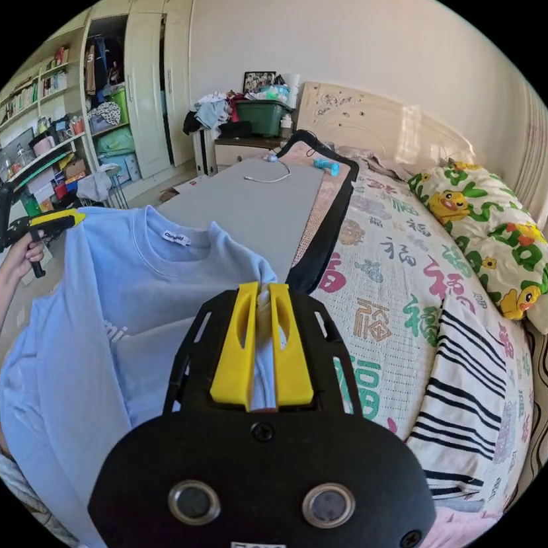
Checking: how far is the spot at 139,373 from my camera right now?
0.205 m or so.
Calculate the distance from the spot at 305,153 to the spot at 391,202.
Looks like 0.682 m.
Please tell me the depth of the spot at 378,252 as seen from the camera.
Looks like 0.470 m.
